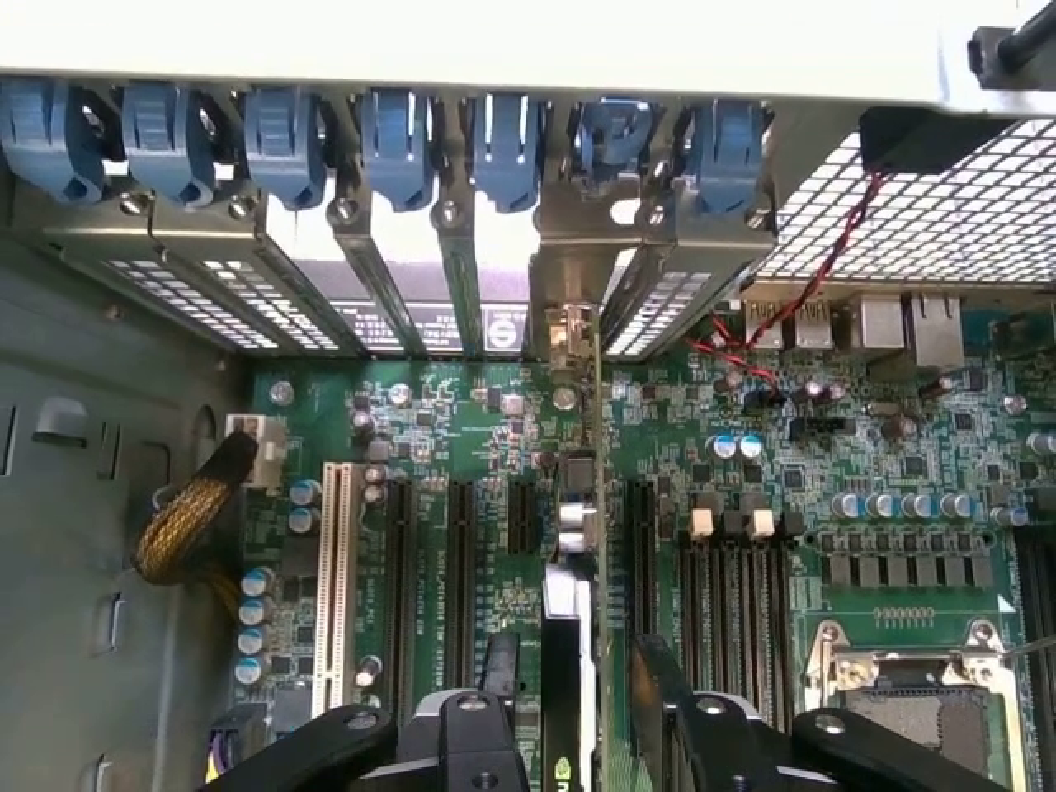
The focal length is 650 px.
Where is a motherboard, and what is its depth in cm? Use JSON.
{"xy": [815, 540], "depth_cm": 23.1}
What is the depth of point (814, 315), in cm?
22.7
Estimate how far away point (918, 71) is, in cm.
9.0
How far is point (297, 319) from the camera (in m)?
0.184
